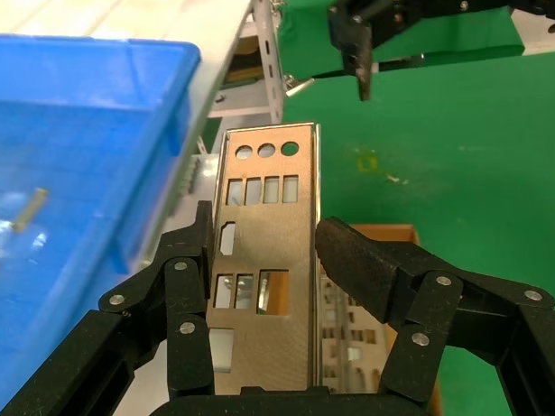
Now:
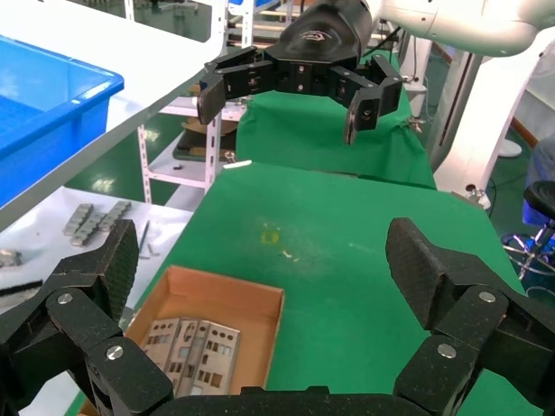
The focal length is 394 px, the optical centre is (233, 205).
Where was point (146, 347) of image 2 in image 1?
[286, 317]
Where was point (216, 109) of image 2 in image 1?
[371, 72]
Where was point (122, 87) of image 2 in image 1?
[199, 60]
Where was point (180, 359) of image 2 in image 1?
[330, 323]
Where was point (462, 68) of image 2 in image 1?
out of view
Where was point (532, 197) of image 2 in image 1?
out of view
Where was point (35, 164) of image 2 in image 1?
[152, 188]
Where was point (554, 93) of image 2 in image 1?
out of view
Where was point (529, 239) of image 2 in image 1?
out of view
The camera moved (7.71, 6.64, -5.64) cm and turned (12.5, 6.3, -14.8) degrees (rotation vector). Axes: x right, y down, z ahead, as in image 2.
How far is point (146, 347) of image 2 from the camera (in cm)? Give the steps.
Match in image 1: (286, 317)
Lens distortion: small
With the camera's turn undone = (286, 317) rotated by (-12.5, -6.3, 14.8) degrees = (201, 421)
Shift in y = 421 - 347 = 74 px
Pixels from centre = 421 - 205 = 216 px
Depth = (focal length * move down - pixels from centre * move ahead) / shift = (394 * 6.64 - 216 * (-5.64)) / 74 = (2616.16 - (-1218.24)) / 74 = 3834.4 / 74 = 51.8 cm
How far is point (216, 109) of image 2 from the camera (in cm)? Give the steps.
Match in image 1: (371, 72)
Lens distortion: small
With the camera's turn undone = (371, 72) rotated by (-12.5, -6.3, 14.8) degrees = (336, 195)
Shift in x = 336 - 216 = 120 px
Pixels from centre = 336 - 233 = 103 px
Depth = (focal length * move right - pixels from centre * move ahead) / shift = (394 * 7.71 - 103 * (-5.64)) / 120 = (3037.74 - (-580.92)) / 120 = 3618.66 / 120 = 30.2 cm
